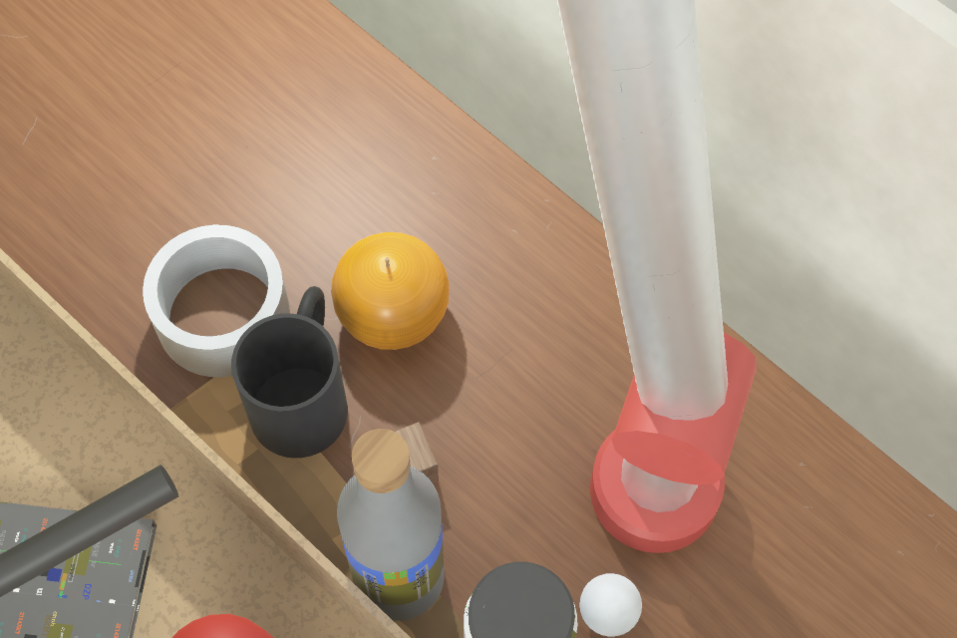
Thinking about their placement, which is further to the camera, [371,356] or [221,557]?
[371,356]

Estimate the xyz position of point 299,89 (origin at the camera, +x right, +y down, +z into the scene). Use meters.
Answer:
(-0.138, -0.177, 1.149)

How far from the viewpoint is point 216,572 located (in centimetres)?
98.3

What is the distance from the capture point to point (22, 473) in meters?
1.012

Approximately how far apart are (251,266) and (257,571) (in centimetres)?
22.0

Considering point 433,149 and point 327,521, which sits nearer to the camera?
point 327,521

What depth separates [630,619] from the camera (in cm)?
94.3

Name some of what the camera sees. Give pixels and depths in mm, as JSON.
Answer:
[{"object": "bottle", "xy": [392, 527], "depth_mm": 825}]

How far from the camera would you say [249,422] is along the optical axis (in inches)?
39.58

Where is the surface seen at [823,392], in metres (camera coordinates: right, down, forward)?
(0.301, 0.064, 1.302)

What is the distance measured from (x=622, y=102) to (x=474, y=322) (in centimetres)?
49.9

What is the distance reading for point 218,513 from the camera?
3.282 feet

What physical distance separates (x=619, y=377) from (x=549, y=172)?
0.395 metres

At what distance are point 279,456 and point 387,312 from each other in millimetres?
125

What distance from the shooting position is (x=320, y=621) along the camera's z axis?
97.0cm

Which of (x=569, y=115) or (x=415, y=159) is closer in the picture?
(x=415, y=159)

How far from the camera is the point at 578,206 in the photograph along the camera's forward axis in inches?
43.55

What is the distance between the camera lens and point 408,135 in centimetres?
113.2
